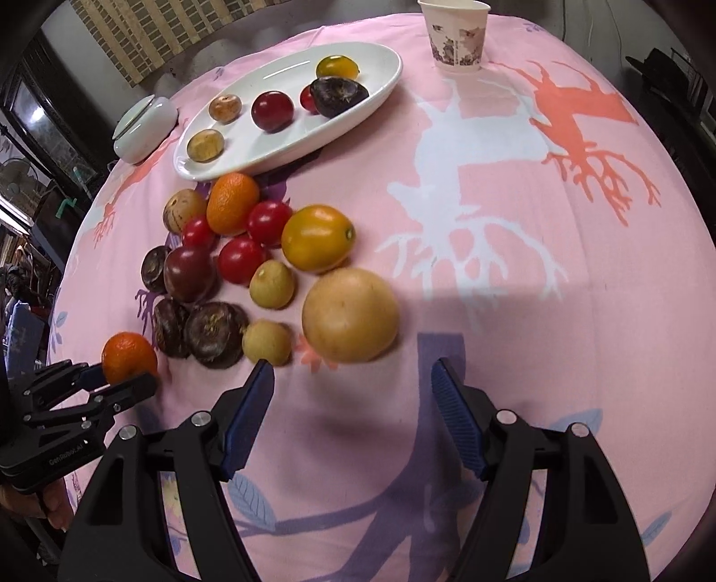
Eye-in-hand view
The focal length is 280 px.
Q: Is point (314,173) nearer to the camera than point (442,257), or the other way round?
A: point (442,257)
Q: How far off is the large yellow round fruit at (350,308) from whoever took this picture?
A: 4.6 inches
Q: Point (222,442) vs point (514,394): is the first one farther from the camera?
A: no
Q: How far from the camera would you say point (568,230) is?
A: 4.8 inches
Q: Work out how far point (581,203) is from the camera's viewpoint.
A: 4.9 inches
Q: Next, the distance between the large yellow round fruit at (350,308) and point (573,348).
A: 4.6 inches
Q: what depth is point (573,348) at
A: 4.2 inches
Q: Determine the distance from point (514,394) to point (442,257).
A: 3.2 inches
